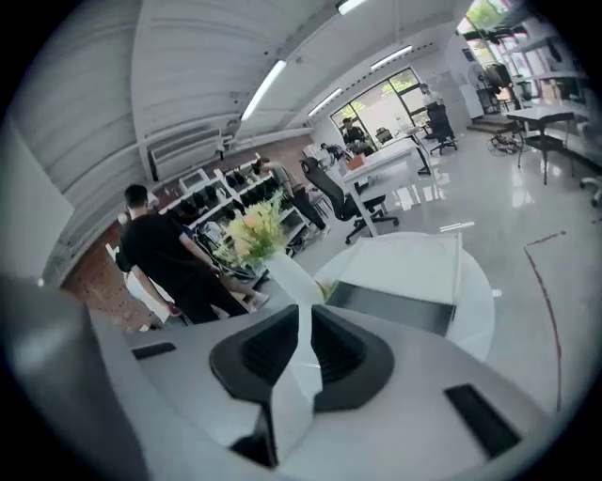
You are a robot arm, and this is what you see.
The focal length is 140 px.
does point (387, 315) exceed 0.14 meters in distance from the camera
yes
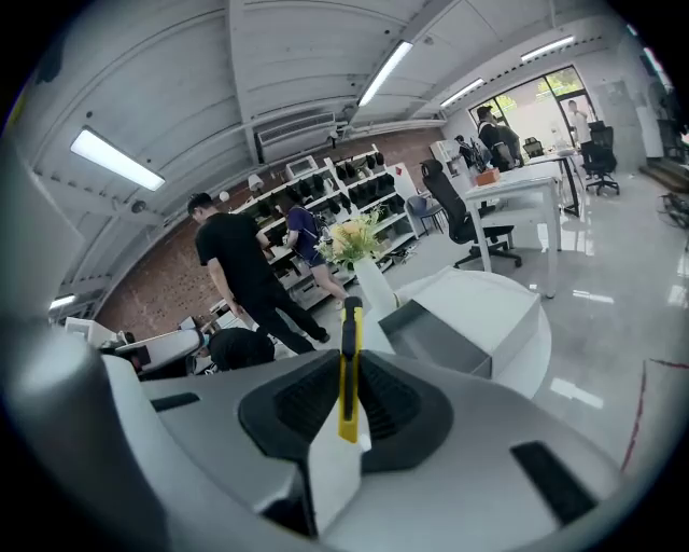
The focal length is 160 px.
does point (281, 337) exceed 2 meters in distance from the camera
no
